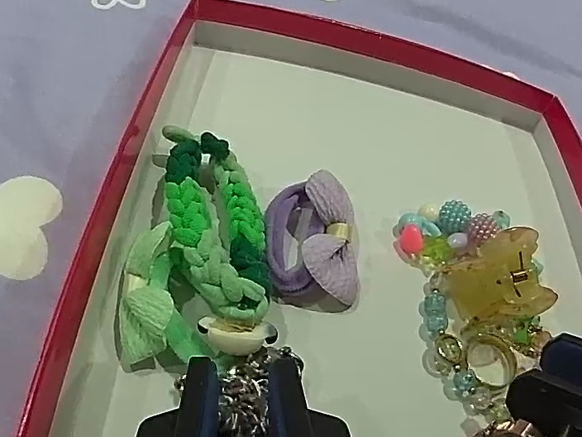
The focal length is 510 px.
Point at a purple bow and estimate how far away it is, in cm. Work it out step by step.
Location: (326, 243)
Edges: (266, 242), (350, 237)
Apparent size = √((350 − 266)² + (242 − 237)²) = 84 px
Physical size ≈ 2.9 cm
Distance = focal length × physical size ÷ apparent size = 510 × 2.9 ÷ 84 = 17.6 cm
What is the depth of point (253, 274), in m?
0.161
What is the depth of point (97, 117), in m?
0.198
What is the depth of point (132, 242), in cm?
17.2
